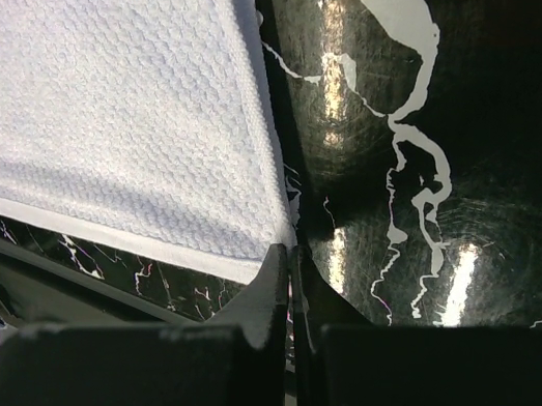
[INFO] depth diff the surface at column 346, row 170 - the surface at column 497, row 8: 4.5 centimeters
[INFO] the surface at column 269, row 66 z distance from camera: 12.5 centimeters
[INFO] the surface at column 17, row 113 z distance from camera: 19.9 centimeters
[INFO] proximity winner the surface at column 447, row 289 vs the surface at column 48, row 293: The surface at column 447, row 289
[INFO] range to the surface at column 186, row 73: 13.5 centimeters
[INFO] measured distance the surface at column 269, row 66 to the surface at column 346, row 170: 4.1 centimeters
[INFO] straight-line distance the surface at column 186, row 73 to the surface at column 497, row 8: 9.2 centimeters
